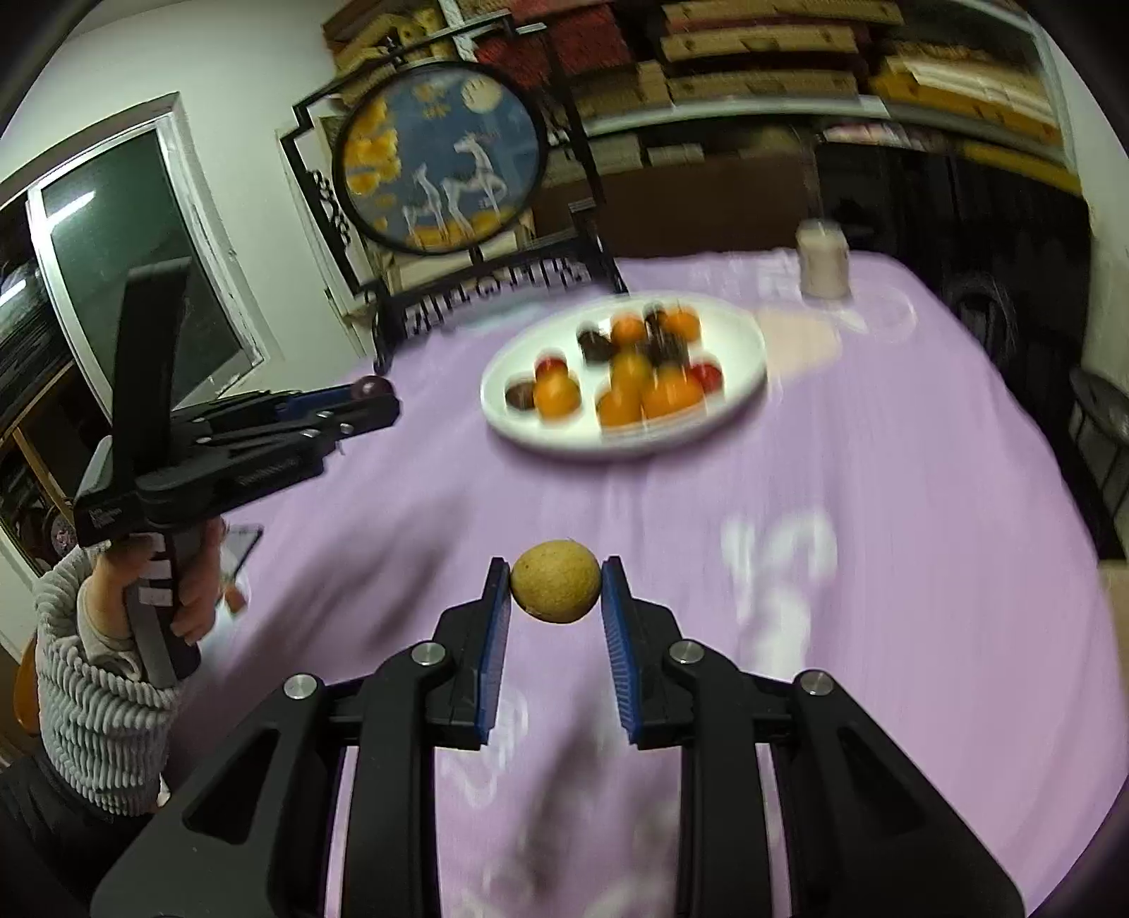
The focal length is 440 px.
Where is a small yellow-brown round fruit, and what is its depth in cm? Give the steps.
Position in the image: (554, 581)
Edge pixels: (556, 540), (556, 623)
Size in pixels = 623 - 540 = 83 px
Physical size ~ 2.3 cm
Distance = focal length * physical size / size in pixels = 440 * 2.3 / 83 = 12.2 cm
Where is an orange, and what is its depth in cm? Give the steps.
Position in the image: (554, 393)
Edge pixels: (554, 372), (559, 419)
Size in pixels = sqrt((559 - 554)**2 + (419 - 372)**2) = 47 px
Physical size ~ 3.8 cm
Distance = focal length * physical size / size in pixels = 440 * 3.8 / 47 = 35.6 cm
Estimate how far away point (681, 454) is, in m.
0.301
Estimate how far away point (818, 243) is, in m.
0.383
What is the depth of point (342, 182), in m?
0.469
